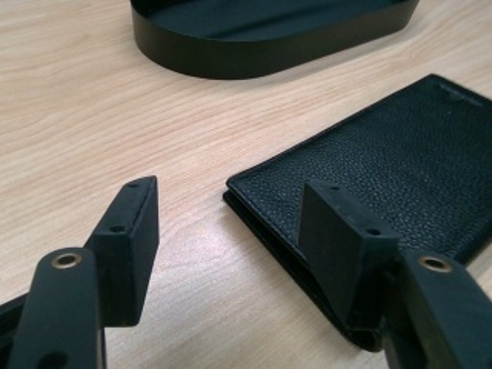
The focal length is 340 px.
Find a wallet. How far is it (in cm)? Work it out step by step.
Location: (423, 156)
Endpoints: (341, 121), (465, 262)
Apparent size = sqrt((465 - 341)^2 + (262 - 121)^2) = 188 px
Physical size: about 9.6 cm
Distance from the camera = focal length * physical size / apparent size = 340 * 9.6 / 188 = 17.4 cm
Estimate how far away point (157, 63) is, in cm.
26.1
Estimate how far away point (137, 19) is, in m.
0.253
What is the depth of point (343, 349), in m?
0.130
